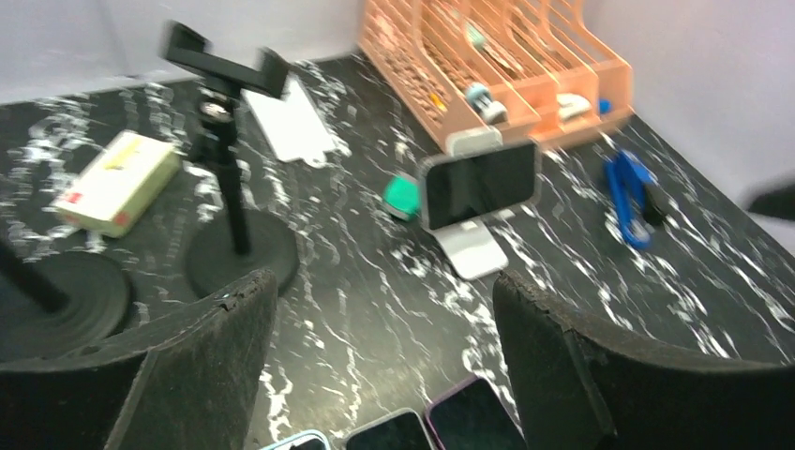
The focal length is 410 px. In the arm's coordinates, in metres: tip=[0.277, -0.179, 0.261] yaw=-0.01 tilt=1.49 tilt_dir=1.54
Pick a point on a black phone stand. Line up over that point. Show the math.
Black phone stand: pixel (244, 243)
Spot straight below the gripper: (330, 412)
Error right in the image ~ -0.096 m
Error up in the image ~ 0.139 m
Image right, in the arm's axes = (cos(yaw), sin(yaw)) = (cos(-0.01), sin(-0.01)) = (1.000, -0.010)
Image up, in the arm's axes = (-sin(yaw), cos(yaw)) = (0.010, 1.000)
Move = error right * image right + error up * image up = -0.096 * (1.000, -0.010) + 0.139 * (0.010, 1.000) = (-0.095, 0.140) m
New position = tip + move = (0.277, -0.179) + (-0.095, 0.140) = (0.182, -0.039) m
Distance to move = sqrt((-0.095)**2 + 0.140**2) = 0.169 m
Lined up before moving (within 0.02 m)? 0.169 >= 0.02, so no
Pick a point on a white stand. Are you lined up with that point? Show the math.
White stand: pixel (471, 247)
Spot straight below the gripper: (330, 412)
Error right in the image ~ 0.147 m
Error up in the image ~ 0.181 m
Image right, in the arm's axes = (cos(yaw), sin(yaw)) = (cos(-0.01), sin(-0.01)) = (1.000, -0.010)
Image up, in the arm's axes = (-sin(yaw), cos(yaw)) = (0.010, 1.000)
Move = error right * image right + error up * image up = 0.147 * (1.000, -0.010) + 0.181 * (0.010, 1.000) = (0.149, 0.180) m
New position = tip + move = (0.277, -0.179) + (0.149, 0.180) = (0.426, 0.001) m
Distance to move = sqrt(0.149**2 + 0.180**2) = 0.234 m
Lined up (within 0.02 m)? 0.234 >= 0.02, so no
